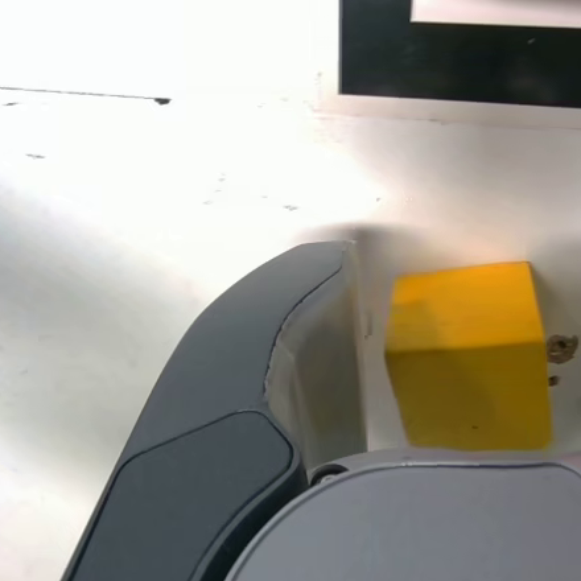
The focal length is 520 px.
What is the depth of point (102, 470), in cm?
26.2
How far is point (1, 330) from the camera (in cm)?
21.7
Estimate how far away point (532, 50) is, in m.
0.125
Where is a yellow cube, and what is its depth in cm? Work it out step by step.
Location: (465, 326)
Opposite edges: (389, 368), (544, 354)
Apparent size = sqrt((544 - 389)**2 + (368 - 354)**2) = 156 px
Actual size ~ 3.8 cm
Distance from the camera = focal length * actual size / apparent size = 520 * 3.8 / 156 = 12.7 cm
